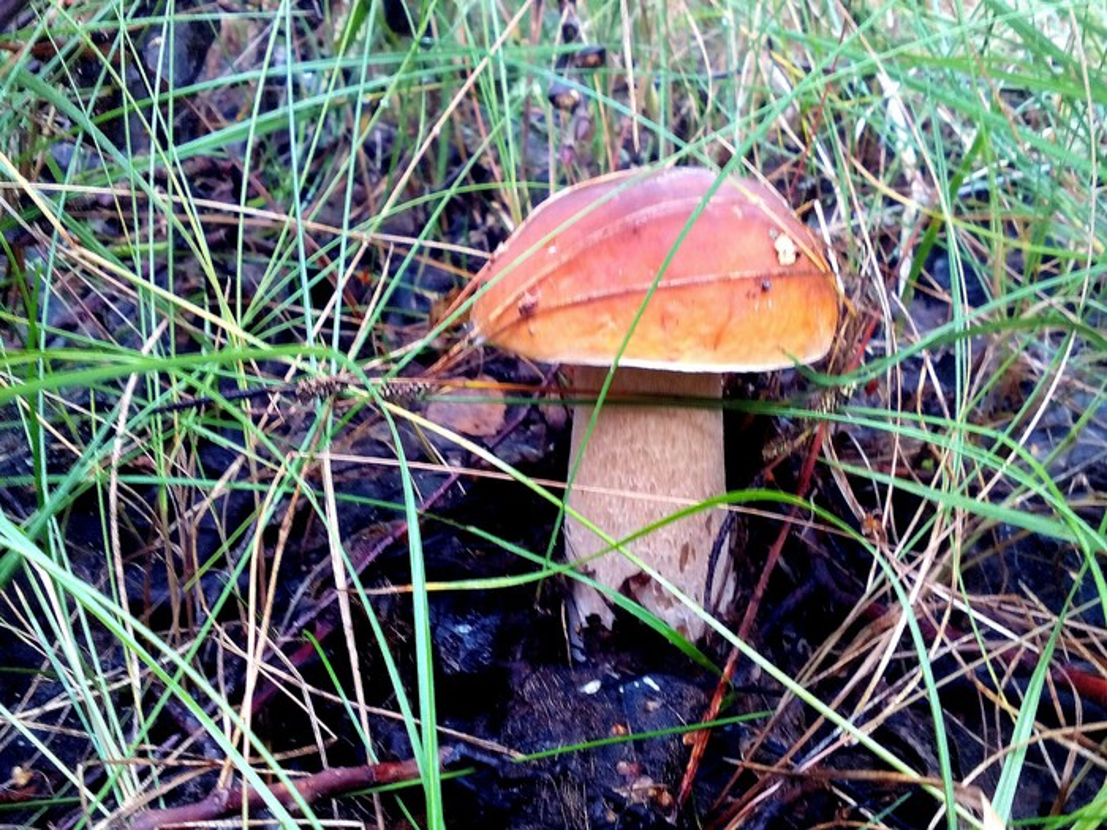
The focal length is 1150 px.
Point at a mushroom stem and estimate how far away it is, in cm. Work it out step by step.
Position in the image: (647, 494)
Opposite edges: (644, 370), (660, 617)
Span in pixels = √((660 - 644)² + (617 - 370)²) = 248 px
True span ≈ 6.6 cm
Distance from the camera = focal length · true span / span in pixels = 1150 · 6.6 / 248 = 30.6 cm
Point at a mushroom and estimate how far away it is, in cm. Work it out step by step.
Position in the image: (664, 354)
Opposite edges: (642, 604), (668, 171)
Span in pixels = √((668 - 642)² + (604 - 171)²) = 434 px
True span ≈ 10.2 cm
Distance from the camera = focal length · true span / span in pixels = 1150 · 10.2 / 434 = 27.0 cm
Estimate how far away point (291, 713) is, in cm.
28.3
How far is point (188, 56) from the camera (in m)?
0.353
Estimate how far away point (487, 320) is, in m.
0.279
